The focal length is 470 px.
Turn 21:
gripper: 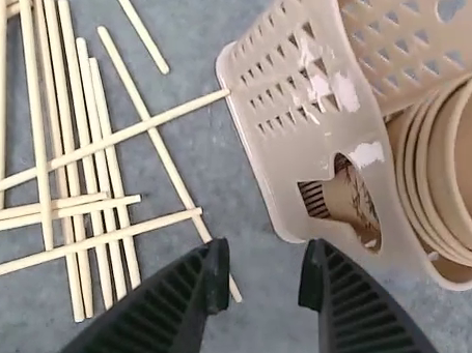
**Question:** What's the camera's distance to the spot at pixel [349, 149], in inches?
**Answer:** about 8 inches

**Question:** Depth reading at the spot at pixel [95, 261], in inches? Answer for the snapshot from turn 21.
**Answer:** about 11 inches

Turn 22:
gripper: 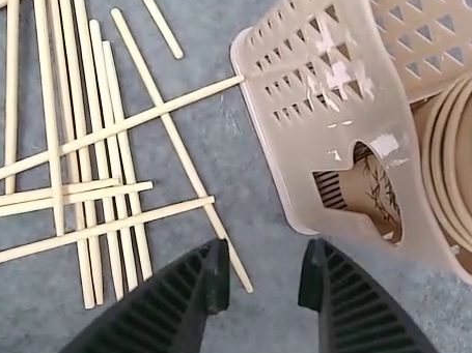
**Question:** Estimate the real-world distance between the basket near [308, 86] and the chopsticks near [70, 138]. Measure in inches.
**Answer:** about 6 inches

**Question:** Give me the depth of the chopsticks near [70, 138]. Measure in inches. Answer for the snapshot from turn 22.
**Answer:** about 11 inches

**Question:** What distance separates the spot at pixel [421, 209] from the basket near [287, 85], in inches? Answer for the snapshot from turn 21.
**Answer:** about 4 inches

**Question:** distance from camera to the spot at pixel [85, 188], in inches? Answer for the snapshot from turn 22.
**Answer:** about 11 inches

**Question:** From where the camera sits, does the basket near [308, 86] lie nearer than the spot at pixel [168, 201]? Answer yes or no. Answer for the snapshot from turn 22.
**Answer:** yes

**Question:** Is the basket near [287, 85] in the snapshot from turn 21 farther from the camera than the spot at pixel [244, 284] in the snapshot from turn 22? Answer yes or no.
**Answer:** no

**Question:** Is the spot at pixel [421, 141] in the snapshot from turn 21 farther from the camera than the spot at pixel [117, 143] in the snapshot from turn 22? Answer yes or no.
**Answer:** no

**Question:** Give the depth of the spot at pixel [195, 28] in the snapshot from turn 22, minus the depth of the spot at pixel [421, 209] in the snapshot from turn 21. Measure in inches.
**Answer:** 6 inches

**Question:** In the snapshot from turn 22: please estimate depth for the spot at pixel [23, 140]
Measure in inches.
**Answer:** about 11 inches

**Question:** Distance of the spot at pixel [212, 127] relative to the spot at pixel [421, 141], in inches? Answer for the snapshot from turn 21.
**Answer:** about 7 inches

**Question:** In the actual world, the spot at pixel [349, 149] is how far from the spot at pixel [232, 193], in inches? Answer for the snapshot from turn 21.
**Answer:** about 5 inches

